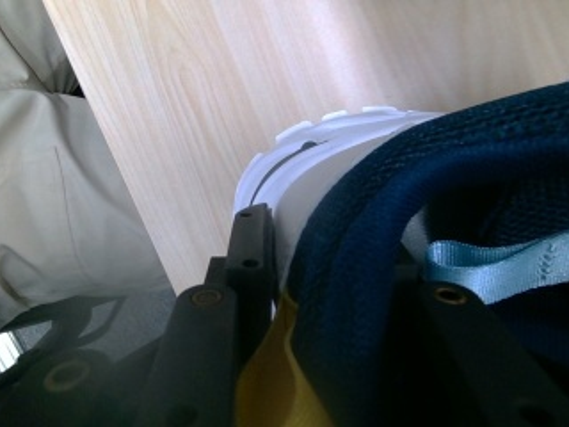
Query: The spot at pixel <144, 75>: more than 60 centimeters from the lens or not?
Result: no
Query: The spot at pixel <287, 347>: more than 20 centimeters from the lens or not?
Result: no
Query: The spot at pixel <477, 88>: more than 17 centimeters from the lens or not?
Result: yes
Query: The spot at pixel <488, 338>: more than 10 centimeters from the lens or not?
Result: no
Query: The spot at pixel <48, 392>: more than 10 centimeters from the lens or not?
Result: no
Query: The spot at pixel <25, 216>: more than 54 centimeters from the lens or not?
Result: no
